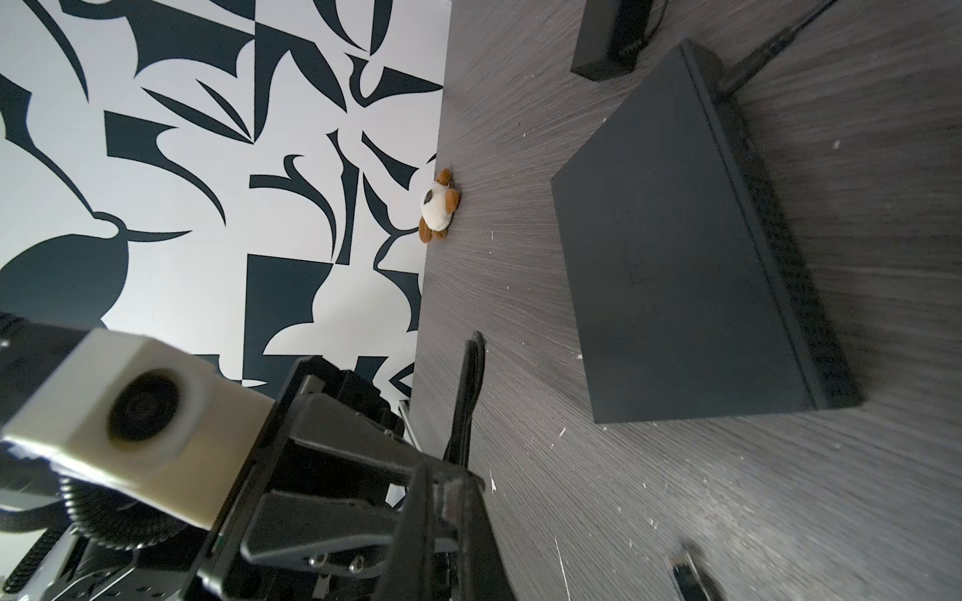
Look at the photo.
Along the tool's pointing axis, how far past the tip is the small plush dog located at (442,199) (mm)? Approx. 424 millimeters.
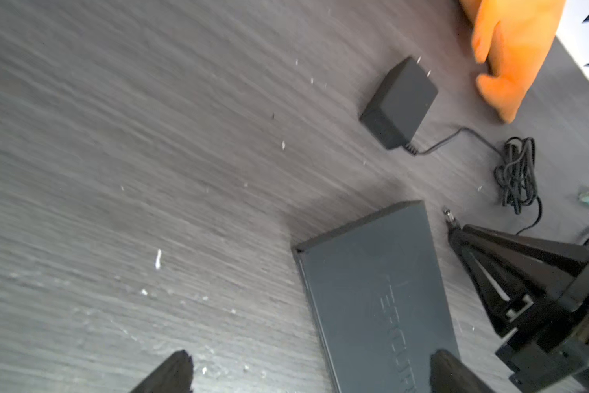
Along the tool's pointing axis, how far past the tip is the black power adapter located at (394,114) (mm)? Approx. 133 millimeters.
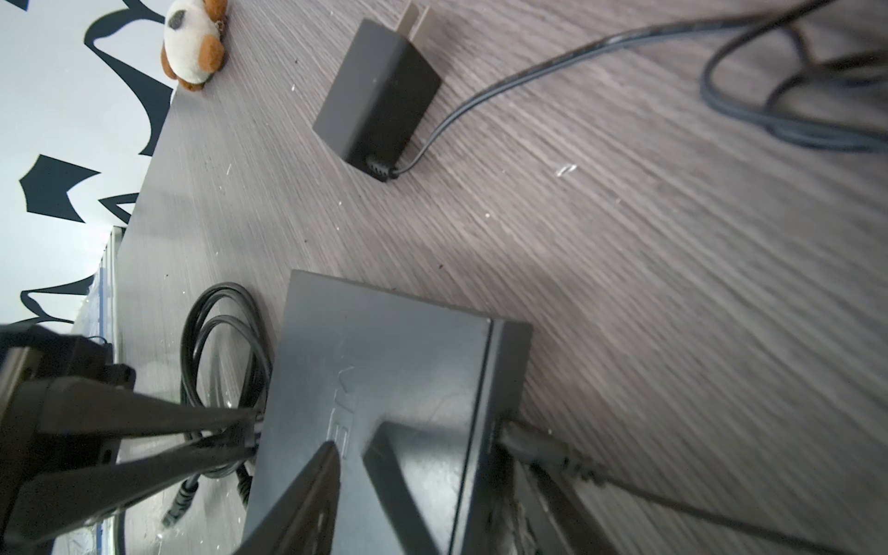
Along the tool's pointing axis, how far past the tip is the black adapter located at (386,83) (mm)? Approx. 78 millimeters.
